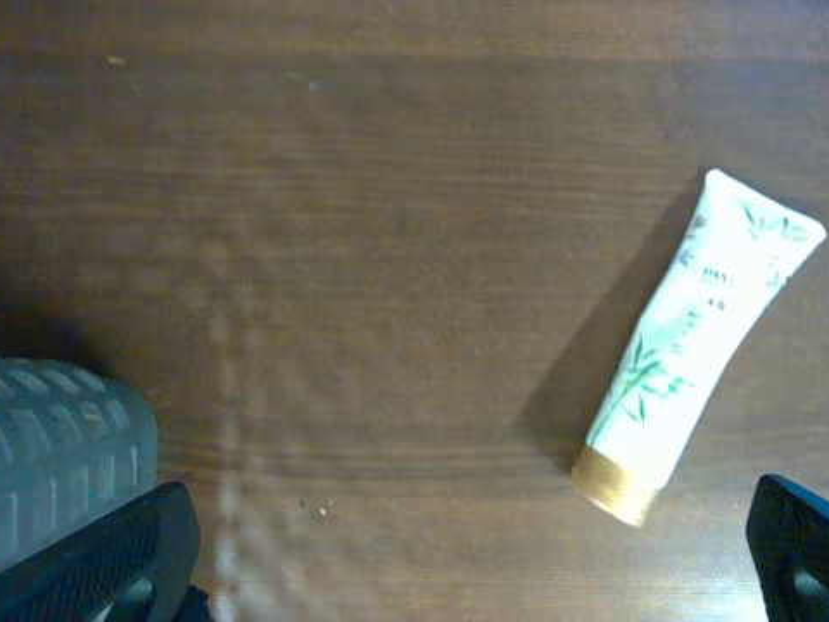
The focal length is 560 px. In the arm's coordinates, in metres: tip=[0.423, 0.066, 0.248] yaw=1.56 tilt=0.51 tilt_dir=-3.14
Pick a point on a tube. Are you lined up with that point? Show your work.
Tube: at (748, 241)
Spot straight below the gripper: (477, 388)
Gap right in the picture ≈ 0.160 m
Gap up in the picture ≈ 0.091 m
Picture right, in the arm's axes = (cos(yaw), sin(yaw)) = (cos(1.56), sin(1.56)) = (0.011, 1.000)
Picture up, in the arm's axes = (-sin(yaw), cos(yaw)) = (-1.000, 0.011)
Move = gap right × picture right + gap up × picture up = 0.160 × (0.011, 1.000) + 0.091 × (-1.000, 0.011) = (-0.089, 0.161) m
New position = tip + move = (0.423, 0.066) + (-0.089, 0.161) = (0.334, 0.227) m
Distance to move = √((-0.089)² + 0.161²) = 0.184 m
Lined up (within 0.02 m)? 0.184 ≥ 0.02, so no
